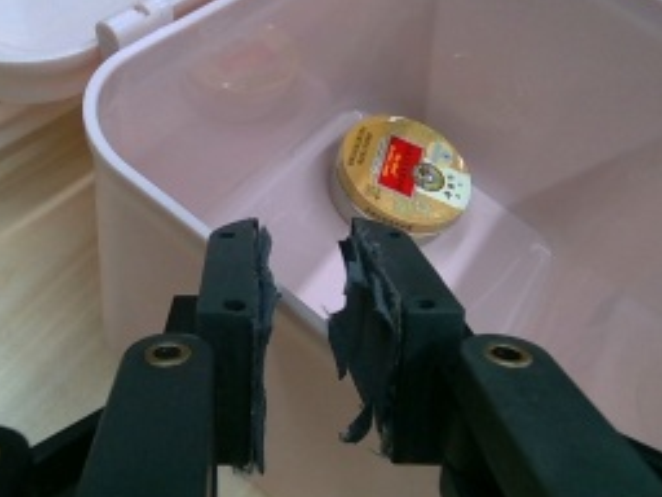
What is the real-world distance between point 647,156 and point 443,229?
0.296ft

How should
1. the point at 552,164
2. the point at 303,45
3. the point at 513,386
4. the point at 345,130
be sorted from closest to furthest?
1. the point at 513,386
2. the point at 303,45
3. the point at 552,164
4. the point at 345,130

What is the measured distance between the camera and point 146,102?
0.166 metres

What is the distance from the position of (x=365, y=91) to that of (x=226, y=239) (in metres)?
0.226

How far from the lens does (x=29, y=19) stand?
0.582 feet

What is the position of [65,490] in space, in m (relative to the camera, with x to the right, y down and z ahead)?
(-0.031, 0.028, 0.062)

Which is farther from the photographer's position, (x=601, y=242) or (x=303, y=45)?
(x=601, y=242)

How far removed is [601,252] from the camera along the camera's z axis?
29.0cm

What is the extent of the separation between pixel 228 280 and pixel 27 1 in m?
0.161

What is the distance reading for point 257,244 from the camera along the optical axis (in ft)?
0.336

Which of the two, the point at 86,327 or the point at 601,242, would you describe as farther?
the point at 601,242

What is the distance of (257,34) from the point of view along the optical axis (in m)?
0.195

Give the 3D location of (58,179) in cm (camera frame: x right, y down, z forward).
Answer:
(-12.7, -3.2, 24.7)

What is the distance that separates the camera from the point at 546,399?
0.066 m

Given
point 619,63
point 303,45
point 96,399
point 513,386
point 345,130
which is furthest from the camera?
point 345,130

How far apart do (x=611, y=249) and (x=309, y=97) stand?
161 millimetres

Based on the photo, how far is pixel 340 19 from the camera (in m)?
0.240

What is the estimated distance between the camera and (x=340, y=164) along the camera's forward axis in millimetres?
275

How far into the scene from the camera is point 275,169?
0.288 metres

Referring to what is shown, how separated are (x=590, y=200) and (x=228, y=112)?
180 millimetres

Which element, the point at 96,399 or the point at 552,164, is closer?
the point at 96,399

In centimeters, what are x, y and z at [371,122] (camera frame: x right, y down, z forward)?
(1.9, -6.4, 29.2)

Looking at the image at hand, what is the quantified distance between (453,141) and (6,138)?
8.83 inches
